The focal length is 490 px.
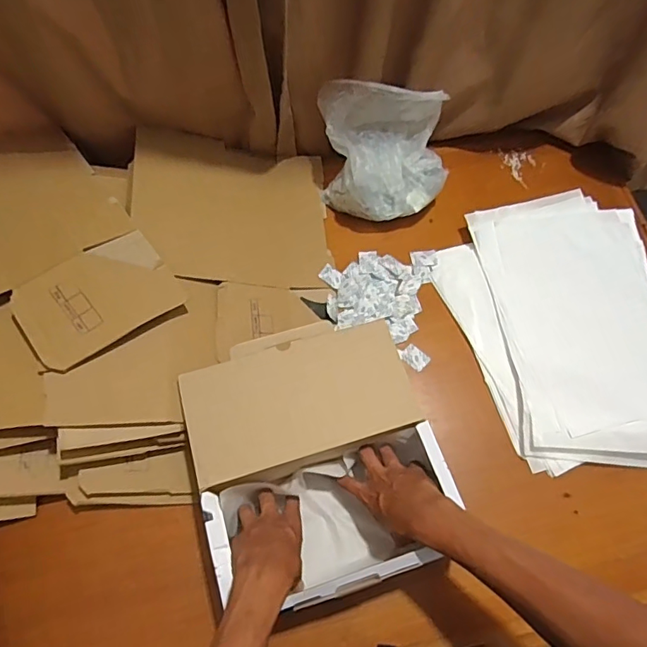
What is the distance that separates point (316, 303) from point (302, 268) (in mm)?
71

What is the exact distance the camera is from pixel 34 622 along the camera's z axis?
585 millimetres

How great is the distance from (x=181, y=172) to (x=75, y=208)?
7.26 inches

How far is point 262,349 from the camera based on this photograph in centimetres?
64.2

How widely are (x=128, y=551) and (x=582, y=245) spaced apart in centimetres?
82.2

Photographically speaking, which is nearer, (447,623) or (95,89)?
(447,623)

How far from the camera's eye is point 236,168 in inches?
33.42

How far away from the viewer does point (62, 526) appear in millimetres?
623

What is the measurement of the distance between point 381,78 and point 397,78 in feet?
0.080

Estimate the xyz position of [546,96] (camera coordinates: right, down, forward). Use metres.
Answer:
(0.371, -0.377, 0.818)

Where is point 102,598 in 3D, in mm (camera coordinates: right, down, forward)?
(-271, 336, 603)

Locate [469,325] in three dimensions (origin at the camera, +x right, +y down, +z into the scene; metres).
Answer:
(0.224, 0.003, 0.756)

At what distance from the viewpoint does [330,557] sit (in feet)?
2.029

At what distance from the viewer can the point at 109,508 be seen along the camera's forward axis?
24.98 inches

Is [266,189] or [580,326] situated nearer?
[580,326]

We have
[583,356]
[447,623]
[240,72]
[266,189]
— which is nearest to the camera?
[447,623]

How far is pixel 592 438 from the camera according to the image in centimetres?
67.0

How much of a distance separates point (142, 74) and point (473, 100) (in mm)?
510

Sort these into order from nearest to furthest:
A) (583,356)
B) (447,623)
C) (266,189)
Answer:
(447,623) → (583,356) → (266,189)

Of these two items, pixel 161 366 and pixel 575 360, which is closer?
pixel 161 366

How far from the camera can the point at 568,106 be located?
850 mm

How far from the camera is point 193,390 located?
604 mm

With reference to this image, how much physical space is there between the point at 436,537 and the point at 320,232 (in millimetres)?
510
